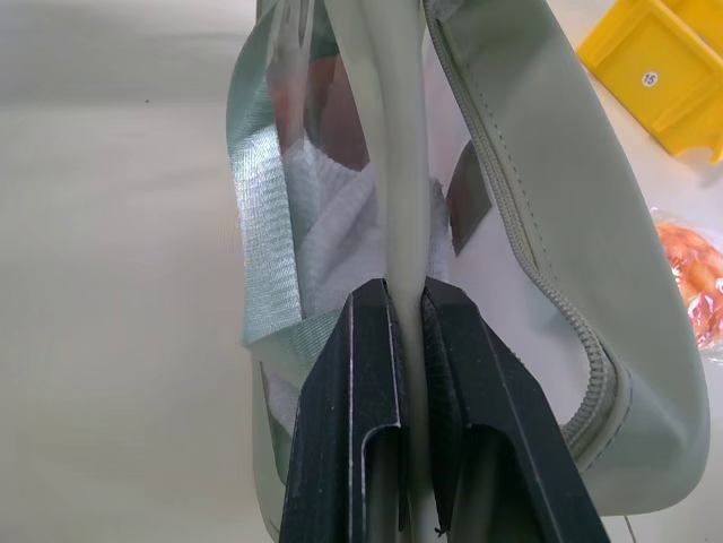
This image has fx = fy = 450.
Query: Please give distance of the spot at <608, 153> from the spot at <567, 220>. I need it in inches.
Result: Around 0.7 in.
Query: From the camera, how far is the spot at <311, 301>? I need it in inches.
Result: It's about 5.1 in away.
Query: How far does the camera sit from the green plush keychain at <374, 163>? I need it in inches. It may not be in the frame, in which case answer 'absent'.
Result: absent
